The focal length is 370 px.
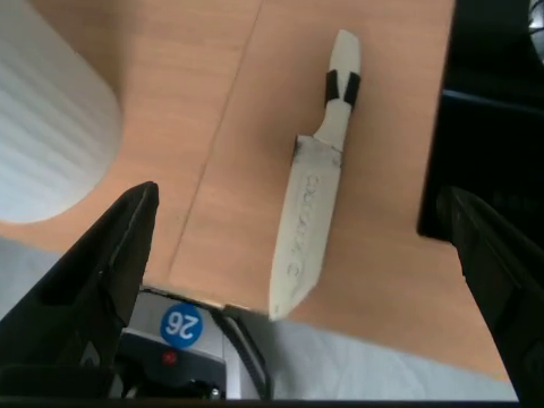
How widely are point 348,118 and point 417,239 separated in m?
0.123

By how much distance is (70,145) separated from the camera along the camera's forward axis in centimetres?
29.6

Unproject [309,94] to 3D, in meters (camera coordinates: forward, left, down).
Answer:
(0.367, -0.037, -0.108)

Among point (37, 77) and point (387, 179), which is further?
point (387, 179)

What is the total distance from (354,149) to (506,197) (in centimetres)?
13.8

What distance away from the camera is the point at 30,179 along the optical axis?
11.39 inches

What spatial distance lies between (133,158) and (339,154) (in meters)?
0.194

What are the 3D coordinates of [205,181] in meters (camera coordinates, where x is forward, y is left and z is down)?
(0.345, 0.061, -0.020)

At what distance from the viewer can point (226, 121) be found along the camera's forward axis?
1.191 feet

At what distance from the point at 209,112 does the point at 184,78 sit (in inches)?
1.94

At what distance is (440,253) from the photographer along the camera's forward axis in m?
0.314

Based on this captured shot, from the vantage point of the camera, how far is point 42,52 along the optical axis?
0.829 feet

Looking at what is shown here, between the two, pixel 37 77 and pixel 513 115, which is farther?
pixel 513 115

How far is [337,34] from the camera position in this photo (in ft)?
1.272

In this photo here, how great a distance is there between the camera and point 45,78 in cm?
25.6

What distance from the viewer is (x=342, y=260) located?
12.45 inches

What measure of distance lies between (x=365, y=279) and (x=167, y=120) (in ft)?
0.784

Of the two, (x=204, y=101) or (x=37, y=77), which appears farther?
(x=204, y=101)

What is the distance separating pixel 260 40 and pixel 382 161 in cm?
18.2

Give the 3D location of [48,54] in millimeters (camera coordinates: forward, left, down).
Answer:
(260, 157, -105)

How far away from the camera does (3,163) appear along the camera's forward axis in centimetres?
26.2
